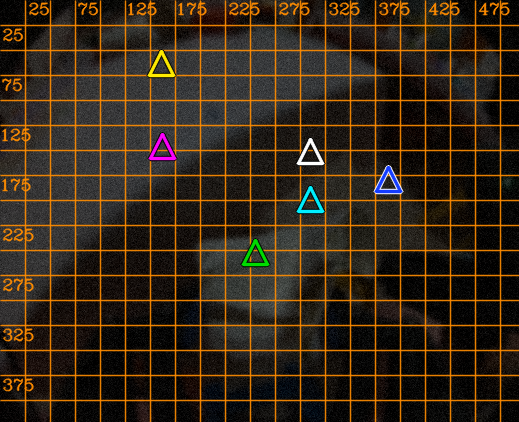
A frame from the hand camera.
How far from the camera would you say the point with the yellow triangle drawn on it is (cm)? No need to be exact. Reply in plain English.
About 14 cm from the camera.
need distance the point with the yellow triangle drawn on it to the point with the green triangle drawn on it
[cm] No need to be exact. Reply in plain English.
Approximately 21 cm.
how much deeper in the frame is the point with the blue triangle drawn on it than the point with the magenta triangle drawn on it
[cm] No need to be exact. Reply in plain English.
My estimate is 92 cm.
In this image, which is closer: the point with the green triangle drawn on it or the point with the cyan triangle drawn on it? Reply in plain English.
The point with the green triangle drawn on it, by the look of it.
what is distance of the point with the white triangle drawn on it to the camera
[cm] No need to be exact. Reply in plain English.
Maybe 19 cm.
